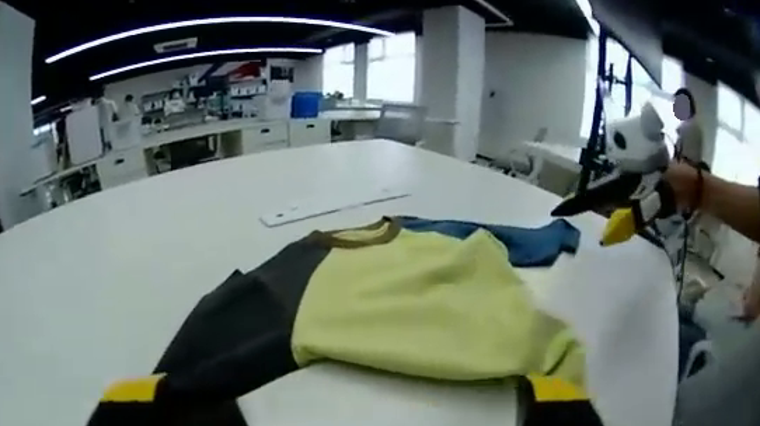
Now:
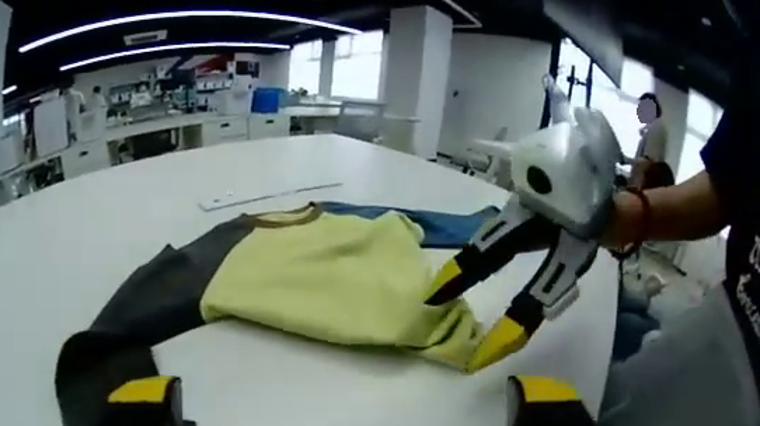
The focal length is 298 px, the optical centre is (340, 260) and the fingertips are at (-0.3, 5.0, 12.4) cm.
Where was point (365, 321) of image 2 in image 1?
[472, 355]
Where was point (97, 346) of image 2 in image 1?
[169, 398]
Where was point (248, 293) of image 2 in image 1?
[341, 328]
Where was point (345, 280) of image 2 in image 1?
[443, 309]
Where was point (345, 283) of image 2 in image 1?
[443, 312]
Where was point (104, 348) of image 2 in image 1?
[178, 400]
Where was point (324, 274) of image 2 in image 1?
[418, 302]
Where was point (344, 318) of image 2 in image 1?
[449, 353]
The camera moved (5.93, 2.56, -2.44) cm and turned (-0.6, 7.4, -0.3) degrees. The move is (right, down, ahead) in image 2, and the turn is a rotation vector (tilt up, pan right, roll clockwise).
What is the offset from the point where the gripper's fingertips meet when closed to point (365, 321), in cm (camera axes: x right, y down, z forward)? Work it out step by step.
In image 1: (472, 355)
Lens distortion: too large to triangulate
Estimated depth ≈ 24.7 cm
Right of the camera = (x - centre x) · depth / focal length = (365 - 340) · 24.7 / 298 = 2.1 cm
Down from the camera = (y - centre y) · depth / focal length = (321 - 260) · 24.7 / 298 = 5.1 cm
Offset = (right, down, depth) - fingertips = (2.1, 5.1, 24.7) - (-0.3, 5.0, 12.4) = (2.4, 0.1, 12.3) cm
Would the fingertips close on that exact spot? no
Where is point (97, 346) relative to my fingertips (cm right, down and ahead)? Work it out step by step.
In image 1: (169, 398)
Lens distortion: large, but it has little effect on this depth
With the camera's turn undone = (169, 398) rotated by (0.6, -7.4, 0.3) degrees = (114, 405)
Parallax in y = 405 - 346 = 59 px
Pixels from centre = 405 - 260 = 145 px
Depth = (focal length · move down - pixels from centre · move ahead) / parallax = (298 · 2.56 - 145 · (-2.44)) / 59 = (762.88 - (-353.8)) / 59 = 1116.68 / 59 = 18.9 cm
Right of the camera ≈ -21.4 cm
Down from the camera ≈ 7.7 cm
Offset = (right, down, depth) - fingertips = (-21.4, 7.7, 18.9) - (-0.3, 5.0, 12.4) = (-21.1, 2.7, 6.5) cm
Would the fingertips close on that exact spot? no
